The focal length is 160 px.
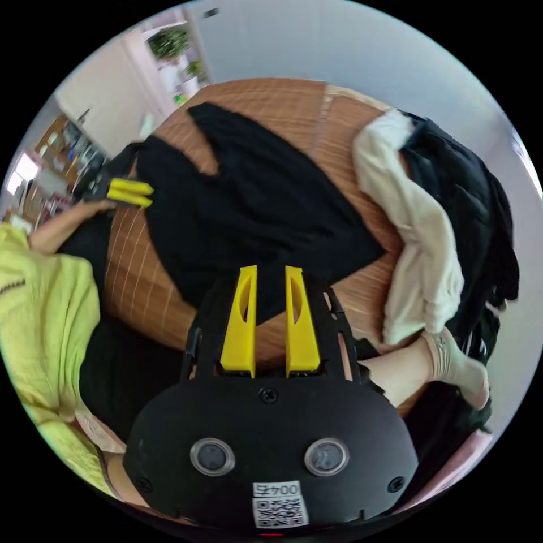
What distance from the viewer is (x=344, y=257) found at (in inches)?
12.75

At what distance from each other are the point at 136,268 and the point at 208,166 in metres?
0.393

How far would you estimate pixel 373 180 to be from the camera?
320mm

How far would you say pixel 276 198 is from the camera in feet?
1.186

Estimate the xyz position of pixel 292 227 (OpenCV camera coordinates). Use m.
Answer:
(0.042, -0.108, 0.338)

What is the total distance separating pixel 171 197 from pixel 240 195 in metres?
0.236

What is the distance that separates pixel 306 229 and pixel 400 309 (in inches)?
10.94

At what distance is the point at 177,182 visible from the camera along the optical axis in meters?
0.404

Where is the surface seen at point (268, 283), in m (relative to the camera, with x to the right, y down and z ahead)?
(-0.010, 0.013, 0.320)

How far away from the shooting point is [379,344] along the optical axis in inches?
12.56

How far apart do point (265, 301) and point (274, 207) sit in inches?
8.55

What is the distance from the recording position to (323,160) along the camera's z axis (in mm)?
393

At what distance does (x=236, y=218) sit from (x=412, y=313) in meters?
0.471

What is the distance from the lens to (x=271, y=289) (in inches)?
12.55

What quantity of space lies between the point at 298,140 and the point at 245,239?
1.328 ft

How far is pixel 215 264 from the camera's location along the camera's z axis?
34.6 centimetres

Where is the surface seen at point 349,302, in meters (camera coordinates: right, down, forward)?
(0.174, 0.058, 0.334)

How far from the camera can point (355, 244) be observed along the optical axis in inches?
12.89

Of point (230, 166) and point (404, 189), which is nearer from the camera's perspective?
point (404, 189)
